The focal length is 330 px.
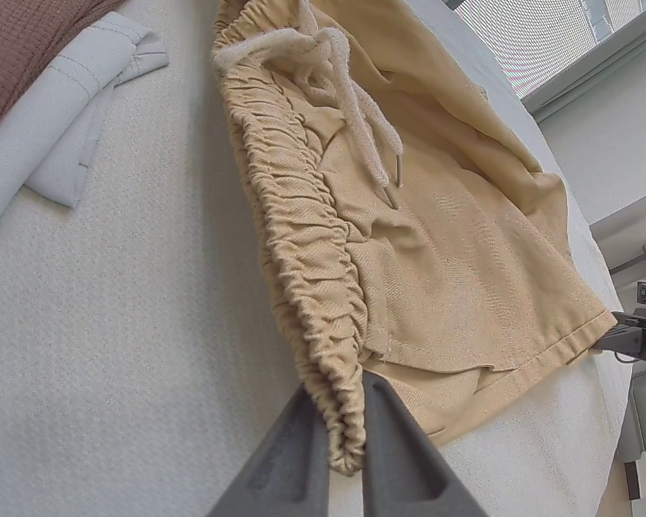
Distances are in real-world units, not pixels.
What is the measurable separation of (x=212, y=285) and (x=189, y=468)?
54 millimetres

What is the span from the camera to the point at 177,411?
8.2cm

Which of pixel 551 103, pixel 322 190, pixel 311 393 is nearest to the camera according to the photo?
pixel 311 393

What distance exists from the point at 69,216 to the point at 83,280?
2.0 cm

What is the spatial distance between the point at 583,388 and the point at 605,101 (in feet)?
6.718

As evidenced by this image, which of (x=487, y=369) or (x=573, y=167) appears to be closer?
(x=487, y=369)

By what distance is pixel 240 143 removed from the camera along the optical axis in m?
0.101

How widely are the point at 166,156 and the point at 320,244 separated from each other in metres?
0.066

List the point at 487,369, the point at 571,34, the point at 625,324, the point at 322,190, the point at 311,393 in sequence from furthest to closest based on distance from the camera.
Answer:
the point at 571,34 → the point at 625,324 → the point at 487,369 → the point at 322,190 → the point at 311,393

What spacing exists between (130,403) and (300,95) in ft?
0.389

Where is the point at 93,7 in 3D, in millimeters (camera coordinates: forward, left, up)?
(86, 90, 90)

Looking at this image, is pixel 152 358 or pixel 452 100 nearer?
pixel 152 358

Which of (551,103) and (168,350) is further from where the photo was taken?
(551,103)

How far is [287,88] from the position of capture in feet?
0.380

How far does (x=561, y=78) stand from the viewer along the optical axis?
1.456 m

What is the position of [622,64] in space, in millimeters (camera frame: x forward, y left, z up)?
(1237, -1757, 1061)

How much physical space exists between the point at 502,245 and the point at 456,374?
11.5 cm

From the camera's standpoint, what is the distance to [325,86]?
0.412ft

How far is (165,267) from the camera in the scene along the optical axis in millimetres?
95

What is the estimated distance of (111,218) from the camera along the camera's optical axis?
0.089 m

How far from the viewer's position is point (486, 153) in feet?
0.756

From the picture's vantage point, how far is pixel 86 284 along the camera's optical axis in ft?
0.258

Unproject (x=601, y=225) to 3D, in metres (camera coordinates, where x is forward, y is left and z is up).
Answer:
(1.607, -1.708, 0.147)
